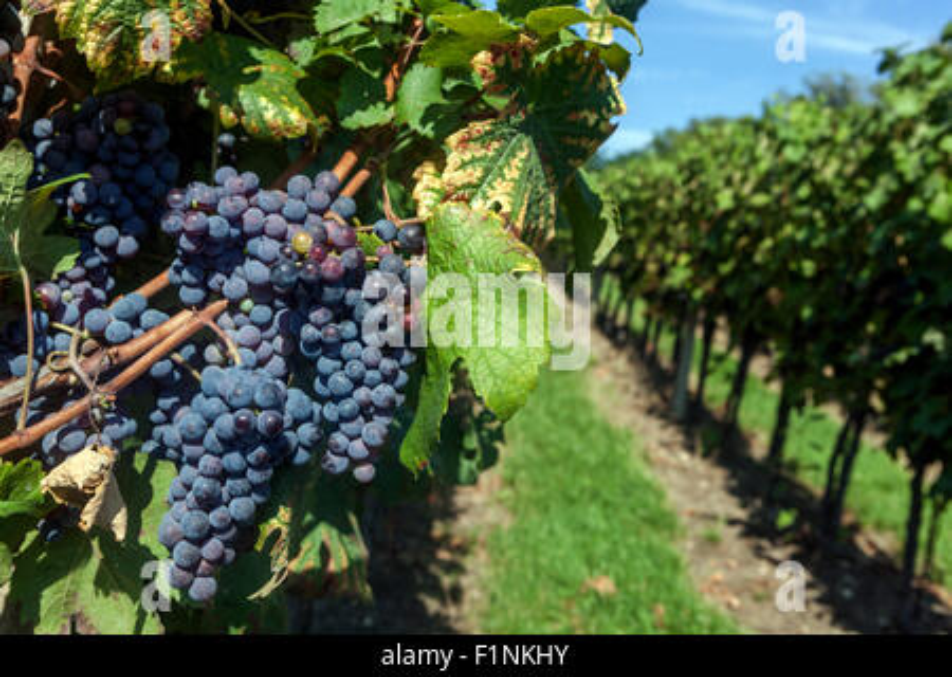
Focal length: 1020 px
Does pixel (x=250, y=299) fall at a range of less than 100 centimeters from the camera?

yes

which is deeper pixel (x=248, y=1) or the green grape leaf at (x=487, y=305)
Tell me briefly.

Farther: pixel (x=248, y=1)

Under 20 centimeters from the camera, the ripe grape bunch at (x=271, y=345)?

no

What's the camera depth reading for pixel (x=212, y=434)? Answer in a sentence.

It's 47.0 centimeters away.

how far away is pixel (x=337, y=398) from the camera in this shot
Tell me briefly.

Looks like 48.9 centimeters.

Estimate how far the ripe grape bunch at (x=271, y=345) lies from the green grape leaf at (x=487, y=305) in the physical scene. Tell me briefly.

Roughly 10.5 centimeters in a straight line.

